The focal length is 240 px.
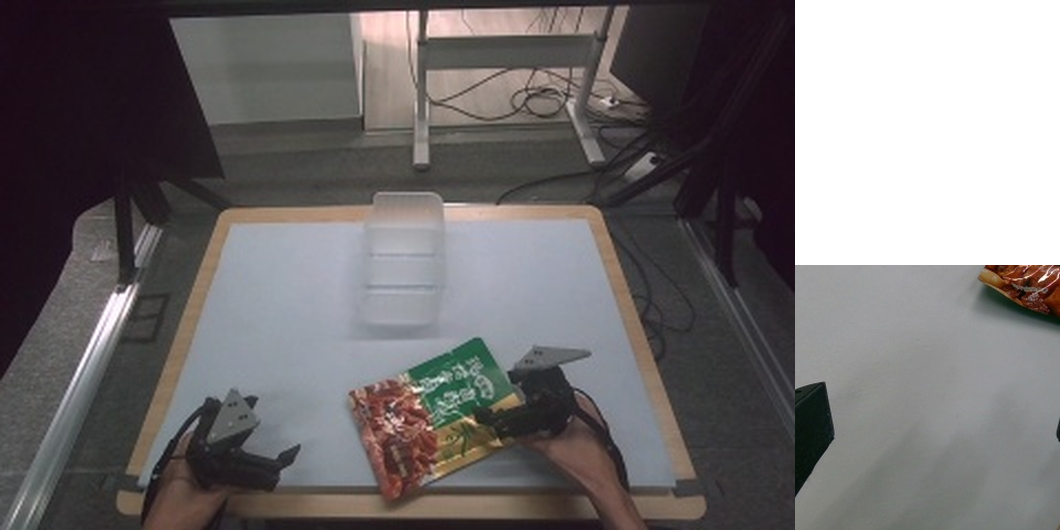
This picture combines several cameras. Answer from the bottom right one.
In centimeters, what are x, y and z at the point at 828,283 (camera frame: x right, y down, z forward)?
(-8.3, -9.6, 20.0)

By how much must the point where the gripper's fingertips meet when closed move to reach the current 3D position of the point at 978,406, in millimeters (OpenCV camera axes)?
(20, -1, 28)

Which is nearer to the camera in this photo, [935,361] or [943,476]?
[943,476]

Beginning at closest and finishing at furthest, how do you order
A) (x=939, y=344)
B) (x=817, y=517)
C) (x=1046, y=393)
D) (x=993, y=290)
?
(x=817, y=517)
(x=1046, y=393)
(x=939, y=344)
(x=993, y=290)

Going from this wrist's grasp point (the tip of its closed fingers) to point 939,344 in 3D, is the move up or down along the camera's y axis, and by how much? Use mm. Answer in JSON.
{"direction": "up", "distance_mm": 42}

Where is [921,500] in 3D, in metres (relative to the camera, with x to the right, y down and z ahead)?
(-0.003, 0.051, 0.119)

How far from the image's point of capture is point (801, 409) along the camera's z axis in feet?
0.247

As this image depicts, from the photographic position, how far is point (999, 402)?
142 millimetres

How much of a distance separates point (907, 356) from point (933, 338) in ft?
0.076

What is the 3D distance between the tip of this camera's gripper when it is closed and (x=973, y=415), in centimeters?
3.1

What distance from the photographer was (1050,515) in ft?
0.372

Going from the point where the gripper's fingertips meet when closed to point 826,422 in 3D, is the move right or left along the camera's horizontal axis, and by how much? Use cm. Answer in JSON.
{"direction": "left", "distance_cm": 4.9}

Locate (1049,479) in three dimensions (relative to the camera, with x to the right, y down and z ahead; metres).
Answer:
(0.062, 0.042, 0.121)

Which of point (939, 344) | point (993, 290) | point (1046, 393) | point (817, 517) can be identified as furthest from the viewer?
point (993, 290)

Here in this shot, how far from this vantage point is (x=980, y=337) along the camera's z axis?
0.165 meters

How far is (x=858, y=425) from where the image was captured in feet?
0.456

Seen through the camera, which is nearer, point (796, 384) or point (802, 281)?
point (796, 384)

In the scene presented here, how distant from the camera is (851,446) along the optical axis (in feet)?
0.437

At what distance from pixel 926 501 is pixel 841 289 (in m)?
0.174

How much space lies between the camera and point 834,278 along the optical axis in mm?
202

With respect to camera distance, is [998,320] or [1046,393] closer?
[1046,393]

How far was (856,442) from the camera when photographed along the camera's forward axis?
0.134 meters

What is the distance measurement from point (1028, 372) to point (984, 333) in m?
0.041

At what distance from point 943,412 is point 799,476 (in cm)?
8.4

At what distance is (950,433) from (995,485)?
35 mm

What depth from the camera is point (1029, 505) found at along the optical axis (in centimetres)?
11.6

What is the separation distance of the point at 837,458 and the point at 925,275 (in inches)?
6.20
